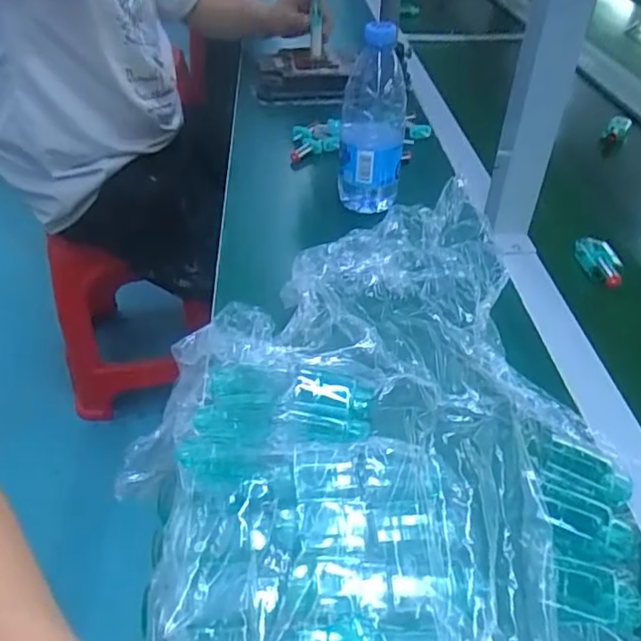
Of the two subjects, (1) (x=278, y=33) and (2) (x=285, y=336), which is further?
(1) (x=278, y=33)

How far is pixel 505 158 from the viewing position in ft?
2.07

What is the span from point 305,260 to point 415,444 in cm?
22.1

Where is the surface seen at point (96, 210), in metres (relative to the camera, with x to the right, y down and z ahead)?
(-0.395, -0.194, 1.033)

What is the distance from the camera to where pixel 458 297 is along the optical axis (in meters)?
0.52

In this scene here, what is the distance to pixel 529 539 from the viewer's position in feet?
1.21

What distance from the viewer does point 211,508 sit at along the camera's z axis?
1.171ft

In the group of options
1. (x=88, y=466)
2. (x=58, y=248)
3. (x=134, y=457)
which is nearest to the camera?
(x=134, y=457)

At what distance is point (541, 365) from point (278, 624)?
0.952 feet

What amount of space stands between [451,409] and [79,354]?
1071 mm

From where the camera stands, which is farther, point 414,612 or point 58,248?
point 58,248

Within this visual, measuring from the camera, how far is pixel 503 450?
1.383ft

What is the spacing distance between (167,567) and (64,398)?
1206 millimetres

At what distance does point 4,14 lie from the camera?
0.76m

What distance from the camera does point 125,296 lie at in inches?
65.29

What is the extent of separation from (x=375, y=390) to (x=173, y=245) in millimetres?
662

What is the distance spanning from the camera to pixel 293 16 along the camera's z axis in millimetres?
989

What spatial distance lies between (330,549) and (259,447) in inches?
3.34

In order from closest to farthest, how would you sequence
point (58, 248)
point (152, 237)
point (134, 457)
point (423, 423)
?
1. point (423, 423)
2. point (134, 457)
3. point (152, 237)
4. point (58, 248)

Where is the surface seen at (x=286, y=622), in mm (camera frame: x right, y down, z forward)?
(-19, 170, 330)

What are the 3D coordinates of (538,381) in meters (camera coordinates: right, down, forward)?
(0.178, 0.050, 0.477)

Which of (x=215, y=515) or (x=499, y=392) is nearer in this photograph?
(x=215, y=515)

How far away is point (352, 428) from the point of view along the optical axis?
414 millimetres
